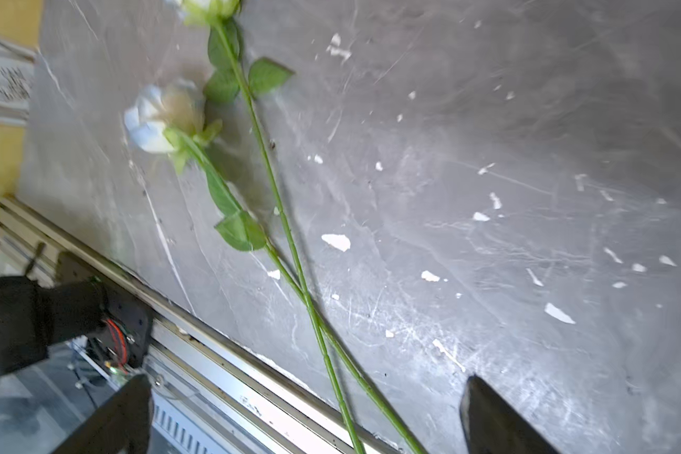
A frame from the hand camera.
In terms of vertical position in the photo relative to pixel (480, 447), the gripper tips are further up.
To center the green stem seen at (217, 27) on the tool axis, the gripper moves 84 mm to the left and 68 mm up.
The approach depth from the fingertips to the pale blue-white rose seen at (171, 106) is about 266 mm.
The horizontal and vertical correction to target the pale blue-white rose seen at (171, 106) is 123 mm to the left and 8 mm up.
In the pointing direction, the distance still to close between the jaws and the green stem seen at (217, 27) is 314 mm.
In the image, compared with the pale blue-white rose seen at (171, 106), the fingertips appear lower.
